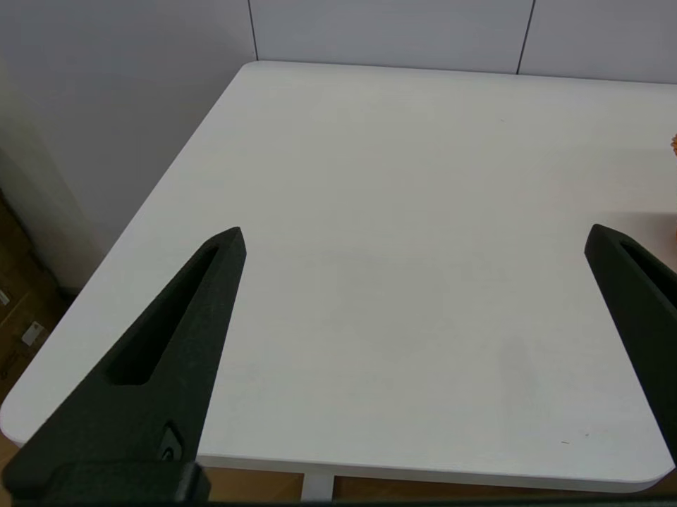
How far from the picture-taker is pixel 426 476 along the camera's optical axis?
26.6cm

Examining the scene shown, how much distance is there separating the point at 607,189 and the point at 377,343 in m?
0.325

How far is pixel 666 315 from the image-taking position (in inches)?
3.24

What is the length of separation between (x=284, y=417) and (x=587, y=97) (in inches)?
24.37

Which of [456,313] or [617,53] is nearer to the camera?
[456,313]

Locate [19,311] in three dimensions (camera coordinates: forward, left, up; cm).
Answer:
(118.7, 76.8, -14.2)

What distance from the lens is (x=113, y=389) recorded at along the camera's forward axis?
0.076 metres

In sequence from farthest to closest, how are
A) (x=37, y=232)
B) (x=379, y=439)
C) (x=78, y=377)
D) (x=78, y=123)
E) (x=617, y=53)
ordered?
(x=37, y=232) → (x=78, y=123) → (x=617, y=53) → (x=78, y=377) → (x=379, y=439)

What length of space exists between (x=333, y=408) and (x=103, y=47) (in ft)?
2.406

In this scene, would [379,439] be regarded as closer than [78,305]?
Yes

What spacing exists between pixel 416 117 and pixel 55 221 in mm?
897

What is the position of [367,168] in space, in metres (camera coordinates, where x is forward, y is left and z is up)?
(0.497, -0.033, 0.093)

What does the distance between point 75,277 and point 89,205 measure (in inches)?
11.49

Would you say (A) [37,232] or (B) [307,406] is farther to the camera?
(A) [37,232]

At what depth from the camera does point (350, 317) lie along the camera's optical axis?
347 mm

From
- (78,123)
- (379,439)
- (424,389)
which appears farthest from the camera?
(78,123)

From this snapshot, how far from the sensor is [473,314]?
343mm

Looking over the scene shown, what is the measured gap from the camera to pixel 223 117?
0.583 m

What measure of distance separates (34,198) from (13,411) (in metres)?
0.900

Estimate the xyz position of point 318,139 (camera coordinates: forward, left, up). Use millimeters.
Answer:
(544, 22, 135)

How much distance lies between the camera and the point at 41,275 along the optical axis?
1.233 metres

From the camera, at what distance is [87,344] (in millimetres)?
337

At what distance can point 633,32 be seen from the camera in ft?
2.039
